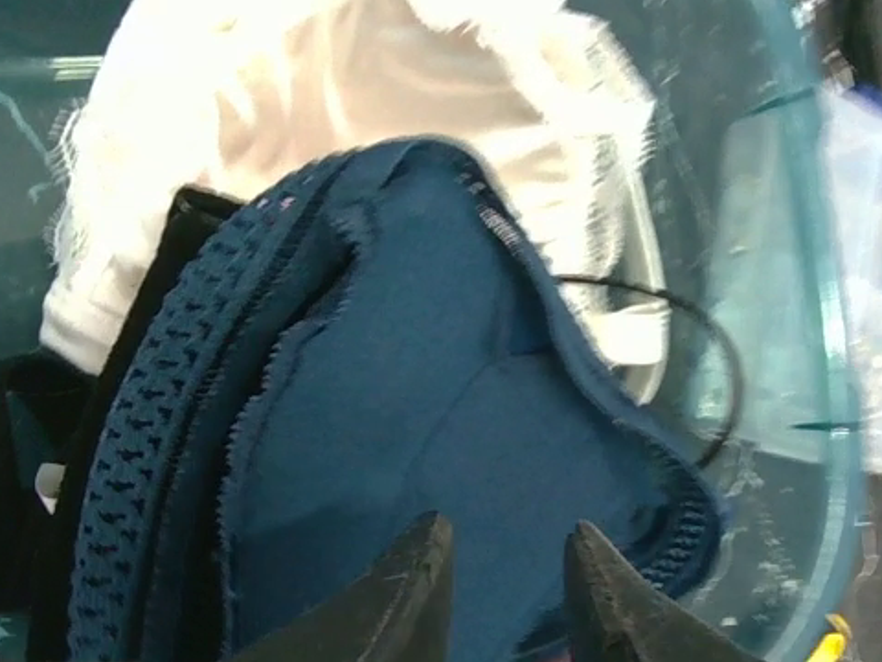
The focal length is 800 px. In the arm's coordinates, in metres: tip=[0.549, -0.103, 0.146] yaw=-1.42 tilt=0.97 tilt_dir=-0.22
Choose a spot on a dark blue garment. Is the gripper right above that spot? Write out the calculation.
Dark blue garment: at (366, 353)
Where the gripper would land: (333, 489)
Gap right in the image ≈ -0.021 m, after correcting for the viewing angle (in raw pixels, the point is right of the landing spot)
Gap up in the image ≈ 0.034 m
Image right, in the arm's axes = (cos(yaw), sin(yaw)) = (cos(-1.42), sin(-1.42)) = (0.150, -0.989)
Image up, in the arm's axes = (-sin(yaw), cos(yaw)) = (0.989, 0.150)
Move = gap right × image right + gap up × image up = -0.021 × (0.150, -0.989) + 0.034 × (0.989, 0.150) = (0.030, 0.026) m
Target = tip + move = (0.549, -0.103) + (0.030, 0.026) = (0.579, -0.077) m
Distance to move = √(0.030² + 0.026²) = 0.040 m
Lined up (within 0.02 m)? 0.040 ≥ 0.02, so no
